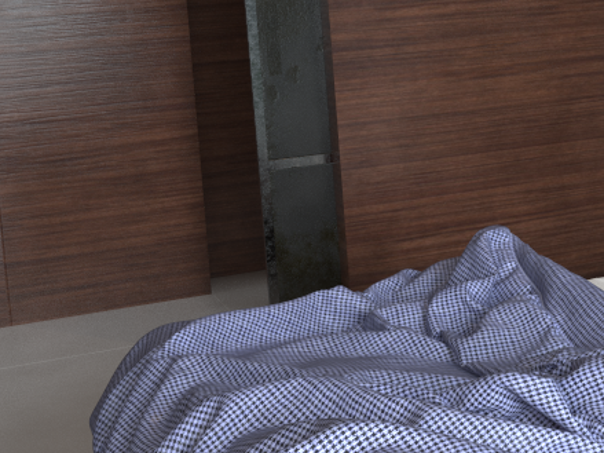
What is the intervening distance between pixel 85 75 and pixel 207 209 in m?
0.91

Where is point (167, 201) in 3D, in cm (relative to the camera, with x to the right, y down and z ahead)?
(-58, -11, 535)

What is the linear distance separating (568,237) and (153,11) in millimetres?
2006

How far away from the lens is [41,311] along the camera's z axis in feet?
17.3

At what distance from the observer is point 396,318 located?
278 centimetres

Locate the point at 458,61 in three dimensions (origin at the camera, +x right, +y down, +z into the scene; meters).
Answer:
(0.56, -0.59, 4.32)

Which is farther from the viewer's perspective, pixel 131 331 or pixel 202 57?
pixel 202 57

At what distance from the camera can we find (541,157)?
14.7ft

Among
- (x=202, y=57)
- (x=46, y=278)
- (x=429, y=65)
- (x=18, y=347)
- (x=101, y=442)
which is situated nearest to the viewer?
(x=101, y=442)

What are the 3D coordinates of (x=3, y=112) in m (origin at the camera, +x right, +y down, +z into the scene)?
(-1.22, -0.47, 5.09)

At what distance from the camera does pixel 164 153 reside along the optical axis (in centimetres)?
531

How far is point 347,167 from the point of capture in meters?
4.26

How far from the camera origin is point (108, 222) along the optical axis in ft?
17.4

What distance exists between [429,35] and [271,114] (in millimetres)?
630

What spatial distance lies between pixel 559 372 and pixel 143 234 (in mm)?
3408

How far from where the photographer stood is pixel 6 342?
500 centimetres

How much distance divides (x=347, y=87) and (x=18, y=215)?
170 cm

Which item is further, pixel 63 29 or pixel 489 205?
pixel 63 29

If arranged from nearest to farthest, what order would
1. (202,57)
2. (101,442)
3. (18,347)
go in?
(101,442)
(18,347)
(202,57)

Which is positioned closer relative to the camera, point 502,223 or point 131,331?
point 502,223

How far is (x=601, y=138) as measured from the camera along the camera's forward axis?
14.9 feet

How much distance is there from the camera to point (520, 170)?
4.46 meters

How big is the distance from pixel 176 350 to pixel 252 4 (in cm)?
183
